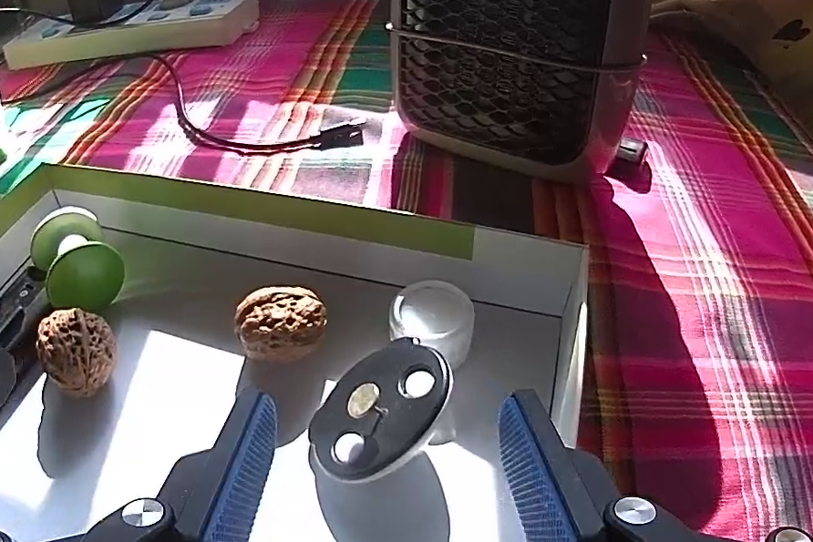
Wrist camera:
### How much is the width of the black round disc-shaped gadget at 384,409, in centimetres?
around 4.6 cm

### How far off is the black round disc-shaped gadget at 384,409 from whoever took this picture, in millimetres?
around 152 mm

